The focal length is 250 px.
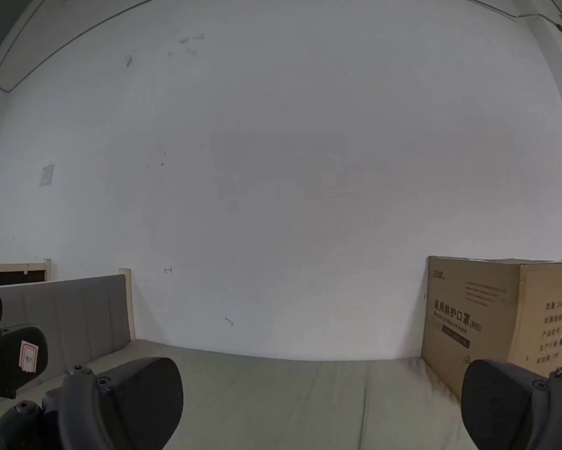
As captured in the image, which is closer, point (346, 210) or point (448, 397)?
point (448, 397)

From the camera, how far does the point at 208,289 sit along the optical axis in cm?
113.3

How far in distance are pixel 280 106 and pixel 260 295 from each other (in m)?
0.91

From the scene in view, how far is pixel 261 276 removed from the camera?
43.21 inches

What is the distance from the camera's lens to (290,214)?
110.2 cm

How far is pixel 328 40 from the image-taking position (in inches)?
45.87

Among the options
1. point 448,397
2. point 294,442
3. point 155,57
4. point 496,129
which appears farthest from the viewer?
point 155,57

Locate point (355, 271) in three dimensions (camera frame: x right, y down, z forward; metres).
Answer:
(0.320, 0.204, 1.034)

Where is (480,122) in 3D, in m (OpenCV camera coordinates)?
(1.041, -0.587, 0.976)

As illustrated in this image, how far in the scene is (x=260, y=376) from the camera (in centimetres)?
86.3

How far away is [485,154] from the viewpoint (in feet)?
3.15

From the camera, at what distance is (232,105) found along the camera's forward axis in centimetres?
120.8

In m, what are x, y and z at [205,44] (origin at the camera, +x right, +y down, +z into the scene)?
(-0.524, -1.145, 1.301)

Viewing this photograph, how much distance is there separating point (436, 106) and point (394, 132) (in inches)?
12.42

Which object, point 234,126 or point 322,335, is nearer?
point 322,335

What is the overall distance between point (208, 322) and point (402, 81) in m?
1.57

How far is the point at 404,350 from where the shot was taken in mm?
962

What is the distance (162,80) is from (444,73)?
5.511ft

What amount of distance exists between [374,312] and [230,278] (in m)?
0.67

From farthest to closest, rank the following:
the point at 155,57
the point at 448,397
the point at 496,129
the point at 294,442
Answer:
the point at 155,57, the point at 496,129, the point at 448,397, the point at 294,442

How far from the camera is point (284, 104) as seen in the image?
1161mm

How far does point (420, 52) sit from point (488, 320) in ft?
4.68
